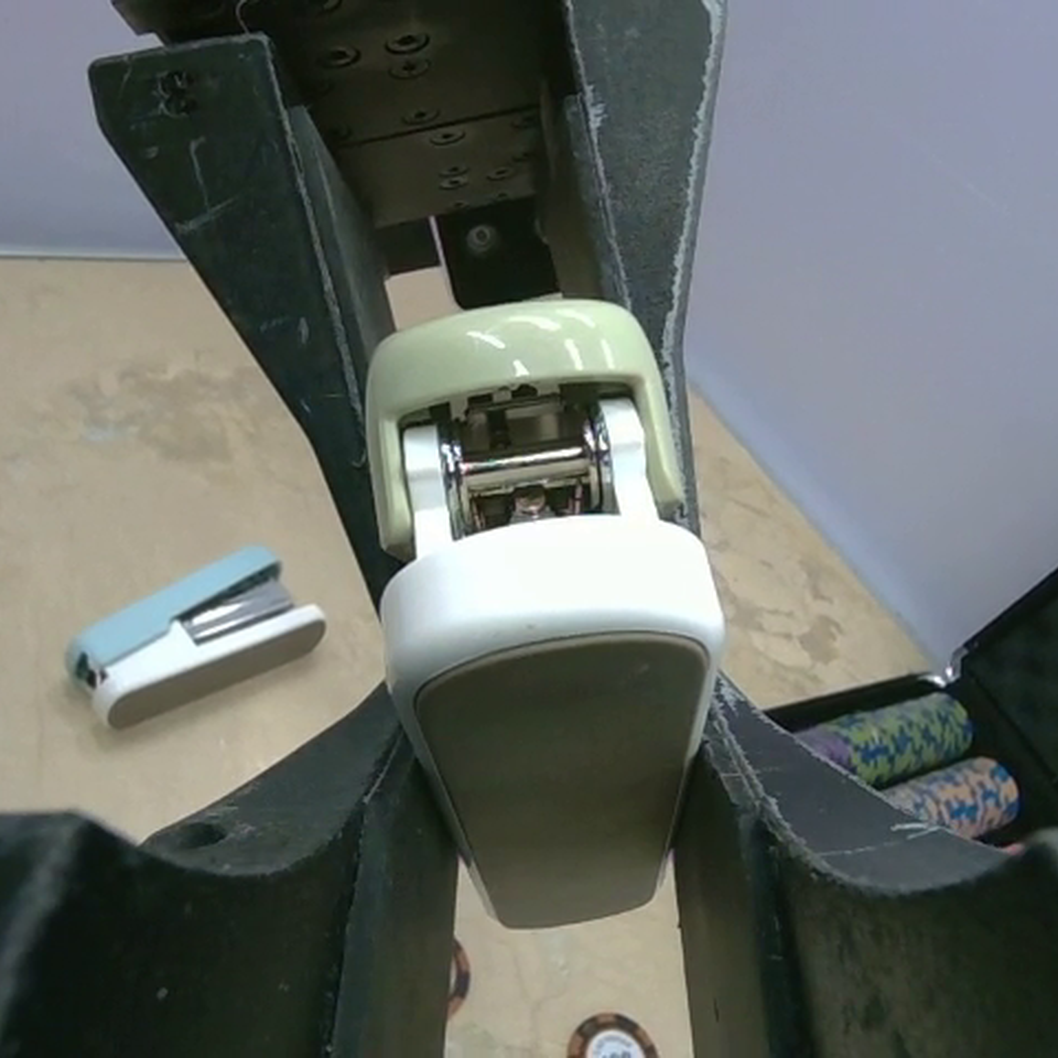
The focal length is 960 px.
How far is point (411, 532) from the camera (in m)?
0.085
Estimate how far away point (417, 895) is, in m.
0.094
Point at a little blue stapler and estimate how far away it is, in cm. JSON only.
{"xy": [217, 629], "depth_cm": 41.1}
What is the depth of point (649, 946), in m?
0.420
